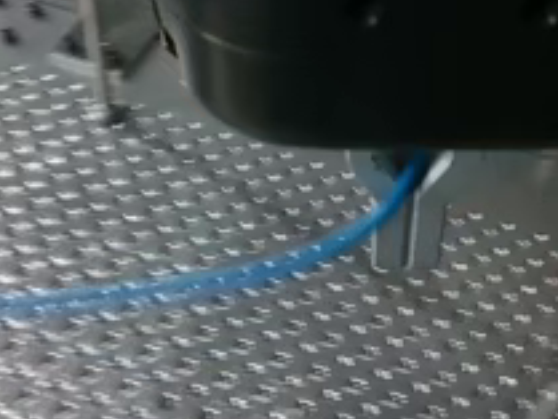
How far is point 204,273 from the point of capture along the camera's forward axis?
434mm

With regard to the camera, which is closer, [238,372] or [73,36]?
[238,372]

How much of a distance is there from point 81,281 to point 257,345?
0.321ft

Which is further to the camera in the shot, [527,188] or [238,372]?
[527,188]

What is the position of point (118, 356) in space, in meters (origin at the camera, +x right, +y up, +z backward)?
(-0.077, -0.071, -0.403)

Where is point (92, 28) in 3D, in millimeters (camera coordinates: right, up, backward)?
(-102, 100, -455)

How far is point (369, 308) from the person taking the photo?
1.397 ft

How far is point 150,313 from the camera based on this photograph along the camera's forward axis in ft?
1.371

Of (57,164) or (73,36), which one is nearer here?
(57,164)

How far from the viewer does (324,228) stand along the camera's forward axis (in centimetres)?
45.9

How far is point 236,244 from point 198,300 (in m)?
0.041

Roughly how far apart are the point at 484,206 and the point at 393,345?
0.113 metres

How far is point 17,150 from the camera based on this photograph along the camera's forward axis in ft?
1.594

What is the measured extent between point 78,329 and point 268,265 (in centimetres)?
10.0

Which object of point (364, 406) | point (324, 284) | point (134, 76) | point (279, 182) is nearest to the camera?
point (364, 406)

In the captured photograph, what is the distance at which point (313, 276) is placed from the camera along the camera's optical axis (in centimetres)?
43.8

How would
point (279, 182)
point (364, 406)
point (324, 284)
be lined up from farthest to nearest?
point (279, 182) > point (324, 284) > point (364, 406)

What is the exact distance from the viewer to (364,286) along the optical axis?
43.4 cm

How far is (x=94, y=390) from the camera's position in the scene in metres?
0.391

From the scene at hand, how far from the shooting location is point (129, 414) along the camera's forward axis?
385 millimetres

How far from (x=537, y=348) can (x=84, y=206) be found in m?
0.257

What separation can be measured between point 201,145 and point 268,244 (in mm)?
85

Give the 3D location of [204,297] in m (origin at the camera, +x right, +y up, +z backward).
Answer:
(-0.038, -0.046, -0.425)
